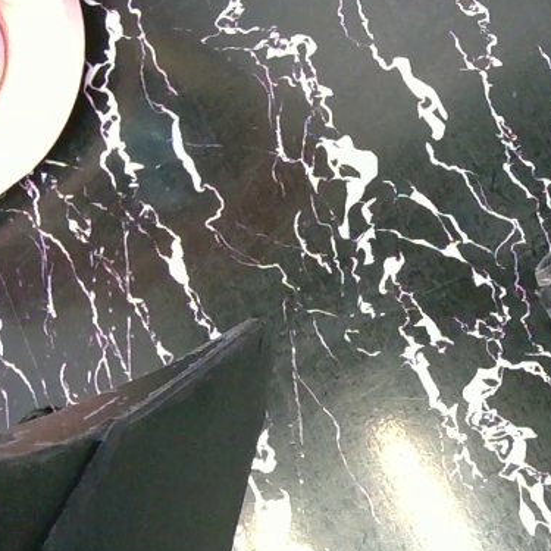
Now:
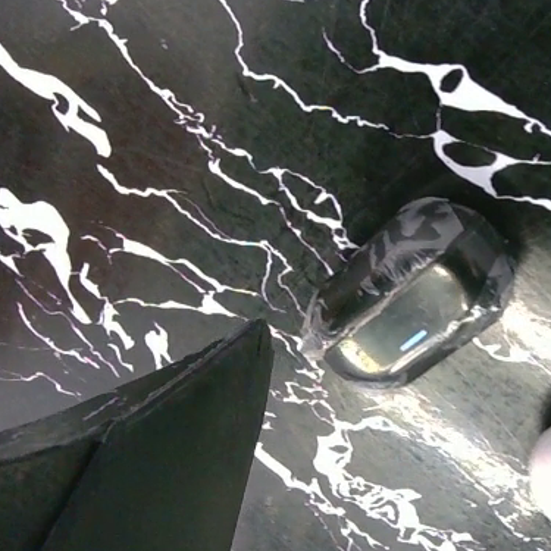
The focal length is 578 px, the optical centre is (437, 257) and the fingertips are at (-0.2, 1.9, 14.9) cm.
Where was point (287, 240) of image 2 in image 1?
[531, 223]
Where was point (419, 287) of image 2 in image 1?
out of view
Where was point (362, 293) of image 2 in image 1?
out of view
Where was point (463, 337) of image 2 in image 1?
out of view
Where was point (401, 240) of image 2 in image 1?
out of view
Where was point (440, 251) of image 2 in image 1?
out of view
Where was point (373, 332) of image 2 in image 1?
out of view
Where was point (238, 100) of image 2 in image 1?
[544, 136]
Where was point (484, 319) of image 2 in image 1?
out of view
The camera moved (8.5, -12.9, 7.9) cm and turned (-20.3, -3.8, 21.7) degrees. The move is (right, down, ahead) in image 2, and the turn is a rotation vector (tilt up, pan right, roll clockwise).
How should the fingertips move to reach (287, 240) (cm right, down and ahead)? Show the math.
In image 1: (531, 223)
Lens distortion: small
With the camera's turn undone = (531, 223) rotated by (20.3, 3.8, -21.7) degrees = (519, -39)
Shift in y = -39 - 240 = -279 px
Pixels from centre = -39 - 257 = -296 px
Depth = (focal length × move down - pixels from centre × move ahead) / shift = (578 × (-12.9) - (-296) × 7.9) / (-279) = (-7456.2 - (-2338.4)) / (-279) = -5117.8 / (-279) = 18.3 cm
Right of the camera = (x - centre x) × depth / focal length = (287 - 437) × 18.3 / 578 = -4.7 cm
Down from the camera = (y - centre y) × depth / focal length = (240 - 257) × 18.3 / 578 = -0.5 cm
From the fingertips = (right, down, depth) - fingertips = (-4.7, -0.5, 18.3) - (-0.2, 1.9, 14.9) = (-4.5, -2.4, 3.4) cm
Between the fingers? no
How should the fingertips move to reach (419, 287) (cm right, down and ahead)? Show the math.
In image 1: out of view, so can't triangulate
Estimated depth ≈ 14.8 cm
Right of the camera = (x - centre x) × depth / focal length = (419 - 437) × 14.8 / 578 = -0.5 cm
Down from the camera = (y - centre y) × depth / focal length = (287 - 257) × 14.8 / 578 = 0.8 cm
From the fingertips = (right, down, depth) - fingertips = (-0.5, 0.8, 14.8) - (-0.2, 1.9, 14.9) = (-0.3, -1.1, -0.1) cm
Between the fingers? maybe
